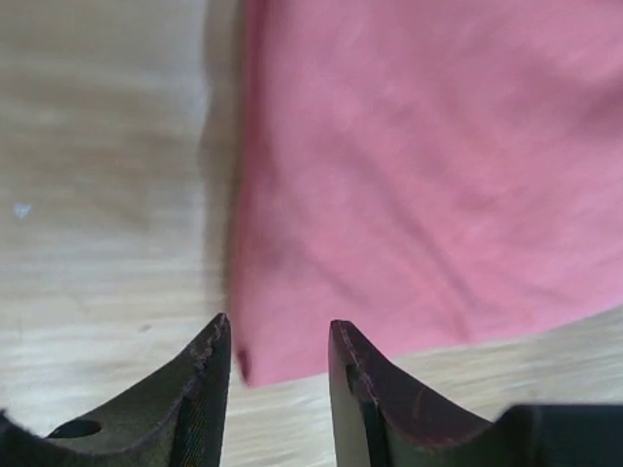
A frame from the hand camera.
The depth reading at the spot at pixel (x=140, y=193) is 0.155m.
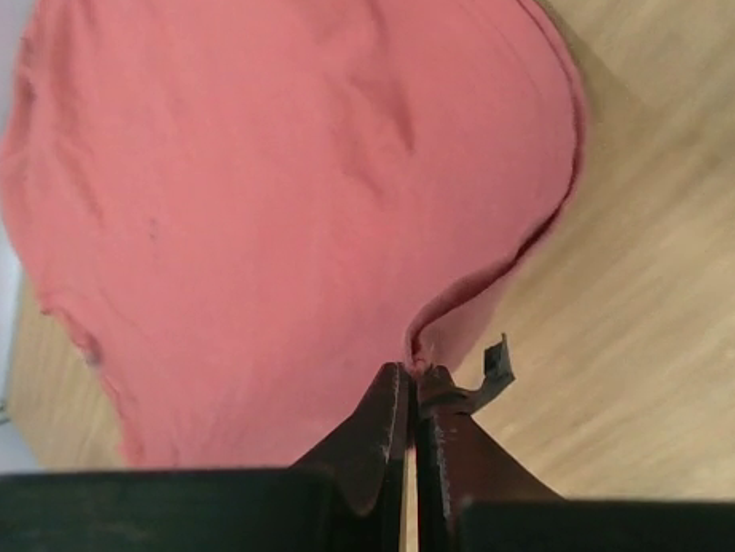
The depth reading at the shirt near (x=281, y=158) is 0.382m.
